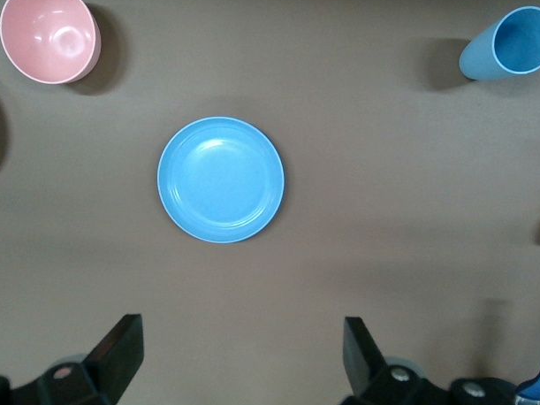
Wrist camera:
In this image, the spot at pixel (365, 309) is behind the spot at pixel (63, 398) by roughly 49.2 cm.
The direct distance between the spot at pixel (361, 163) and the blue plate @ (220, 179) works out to 22.9 cm.
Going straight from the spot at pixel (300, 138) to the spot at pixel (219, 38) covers 19.8 cm.
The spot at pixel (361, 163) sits 54.8 cm from the camera.
